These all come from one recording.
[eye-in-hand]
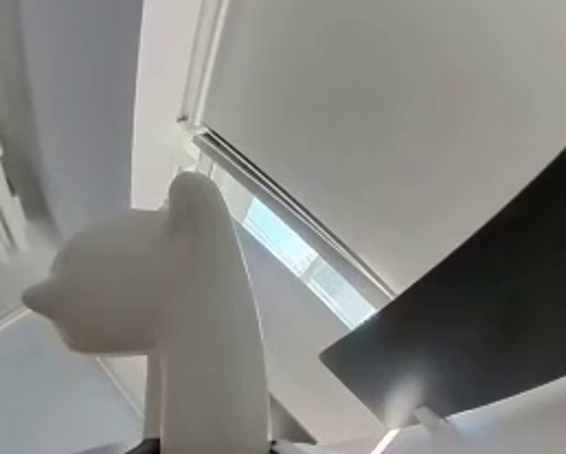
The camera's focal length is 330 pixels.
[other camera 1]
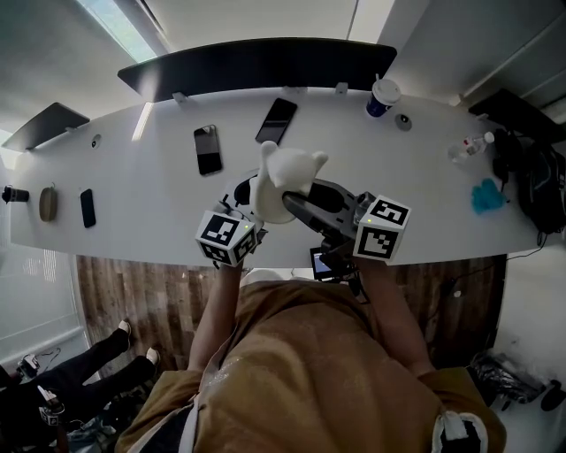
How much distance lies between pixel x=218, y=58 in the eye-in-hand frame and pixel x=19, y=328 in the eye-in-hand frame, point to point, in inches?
76.6 inches
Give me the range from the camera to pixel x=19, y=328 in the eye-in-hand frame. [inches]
62.6 inches
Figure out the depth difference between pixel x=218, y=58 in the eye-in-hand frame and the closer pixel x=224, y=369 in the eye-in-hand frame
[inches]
29.0 inches
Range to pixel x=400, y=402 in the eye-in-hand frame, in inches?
23.1 inches
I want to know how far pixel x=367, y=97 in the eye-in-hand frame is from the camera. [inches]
25.9 inches
